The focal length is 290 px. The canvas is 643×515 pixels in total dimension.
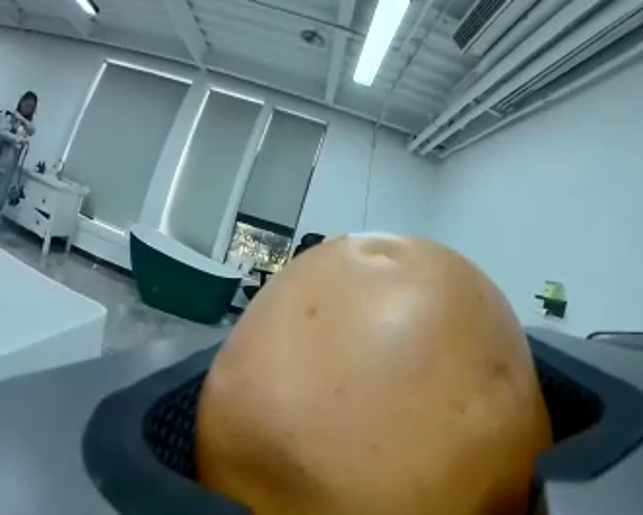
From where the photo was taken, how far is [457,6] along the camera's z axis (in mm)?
1358

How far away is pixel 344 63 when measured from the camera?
97.98 inches

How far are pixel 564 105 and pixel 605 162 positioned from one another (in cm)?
63.3

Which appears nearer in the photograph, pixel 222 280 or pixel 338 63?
pixel 338 63

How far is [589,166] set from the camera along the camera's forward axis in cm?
119.0

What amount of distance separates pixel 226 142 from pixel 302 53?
1.425 meters

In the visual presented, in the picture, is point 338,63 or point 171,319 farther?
point 171,319

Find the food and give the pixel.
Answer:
(372,428)

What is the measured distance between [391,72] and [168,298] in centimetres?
307.3

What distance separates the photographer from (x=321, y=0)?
1.720m

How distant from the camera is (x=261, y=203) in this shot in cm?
350.5

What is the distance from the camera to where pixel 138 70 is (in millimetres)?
3176

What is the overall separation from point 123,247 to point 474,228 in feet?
12.523

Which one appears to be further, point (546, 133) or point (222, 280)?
point (222, 280)

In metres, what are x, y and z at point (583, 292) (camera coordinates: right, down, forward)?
(1.313, 0.251, 1.166)

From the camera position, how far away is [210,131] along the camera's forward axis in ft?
11.009

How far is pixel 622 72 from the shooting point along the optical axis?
90.6cm

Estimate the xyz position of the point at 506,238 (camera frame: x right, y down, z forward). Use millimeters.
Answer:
(1340, -97, 1888)
